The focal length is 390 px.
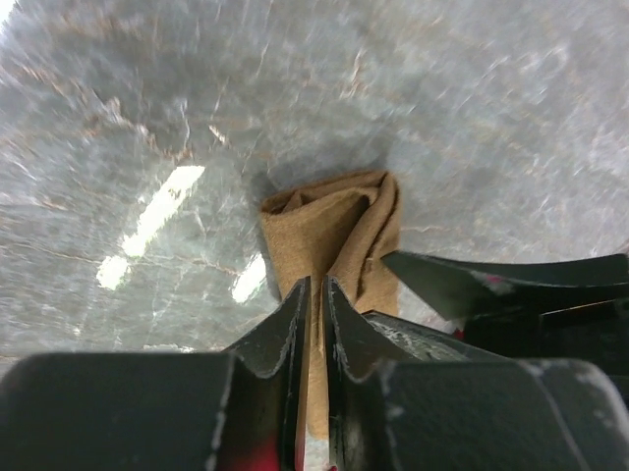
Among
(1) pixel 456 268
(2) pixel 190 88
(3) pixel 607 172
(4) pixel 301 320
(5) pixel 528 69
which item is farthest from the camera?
(3) pixel 607 172

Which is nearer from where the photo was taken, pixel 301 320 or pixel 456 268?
pixel 301 320

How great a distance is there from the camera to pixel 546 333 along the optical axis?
0.203 m

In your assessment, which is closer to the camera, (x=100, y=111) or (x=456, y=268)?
(x=100, y=111)

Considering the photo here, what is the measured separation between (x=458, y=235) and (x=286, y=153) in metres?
0.175

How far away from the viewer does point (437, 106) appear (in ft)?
0.743

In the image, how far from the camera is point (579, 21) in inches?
9.64

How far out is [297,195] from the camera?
0.204 meters

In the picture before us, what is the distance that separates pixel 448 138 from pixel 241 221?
141 millimetres

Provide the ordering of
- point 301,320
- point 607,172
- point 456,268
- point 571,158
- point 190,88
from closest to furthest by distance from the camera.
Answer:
1. point 301,320
2. point 190,88
3. point 456,268
4. point 571,158
5. point 607,172

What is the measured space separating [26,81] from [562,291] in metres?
0.246

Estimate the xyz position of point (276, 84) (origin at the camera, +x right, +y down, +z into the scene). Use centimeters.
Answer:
(-2.0, -6.9, 17.4)

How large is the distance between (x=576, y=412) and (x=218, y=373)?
0.105 ft

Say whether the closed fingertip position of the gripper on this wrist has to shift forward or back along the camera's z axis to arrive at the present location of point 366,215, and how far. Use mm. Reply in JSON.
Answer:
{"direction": "forward", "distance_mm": 72}

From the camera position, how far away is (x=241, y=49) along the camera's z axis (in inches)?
6.27

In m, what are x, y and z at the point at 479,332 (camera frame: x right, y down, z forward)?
(0.096, 0.058, 0.232)

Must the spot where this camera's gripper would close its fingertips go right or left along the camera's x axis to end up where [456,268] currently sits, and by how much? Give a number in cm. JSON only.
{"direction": "right", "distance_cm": 7.6}

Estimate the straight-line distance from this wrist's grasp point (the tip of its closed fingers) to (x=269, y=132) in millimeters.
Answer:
81

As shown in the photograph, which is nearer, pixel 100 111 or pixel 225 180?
pixel 100 111

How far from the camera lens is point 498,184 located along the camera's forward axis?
11.73 inches

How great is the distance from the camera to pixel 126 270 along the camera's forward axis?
187 mm

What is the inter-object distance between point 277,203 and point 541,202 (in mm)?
261

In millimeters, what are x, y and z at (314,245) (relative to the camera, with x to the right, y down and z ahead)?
(-3, 5, 212)

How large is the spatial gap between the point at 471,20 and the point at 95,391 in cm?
23.9

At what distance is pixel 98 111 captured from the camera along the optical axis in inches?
5.77

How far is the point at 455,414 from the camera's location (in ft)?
0.102

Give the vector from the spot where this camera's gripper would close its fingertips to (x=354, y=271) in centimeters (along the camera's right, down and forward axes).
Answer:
(2.2, 0.1, 7.6)
